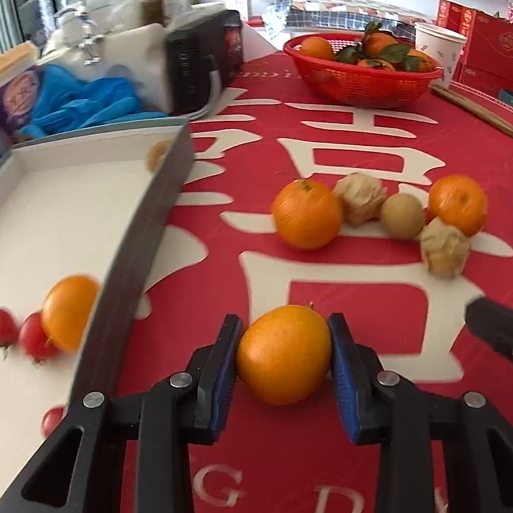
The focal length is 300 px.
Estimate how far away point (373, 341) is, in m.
0.124
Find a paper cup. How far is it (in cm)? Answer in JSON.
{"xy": [444, 44], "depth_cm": 25.8}
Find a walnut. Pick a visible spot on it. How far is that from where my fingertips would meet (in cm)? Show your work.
Where the fingertips would meet: at (282, 326), depth ≈ 13.1 cm
Walnut: at (361, 192), depth ≈ 14.9 cm
Ahead = object depth − fingertip depth = 14.9 − 13.1 = 1.8 cm
Right of the fingertips ≈ 4.1 cm
Down from the fingertips ≈ -6.4 cm
Total distance = √(ahead² + right² + down²) = √(1.8² + 4.1² + (-6.4)²) = 7.8 cm
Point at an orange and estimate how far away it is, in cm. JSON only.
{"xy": [283, 354], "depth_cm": 9.7}
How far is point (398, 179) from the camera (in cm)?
19.2
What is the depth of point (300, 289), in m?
0.142
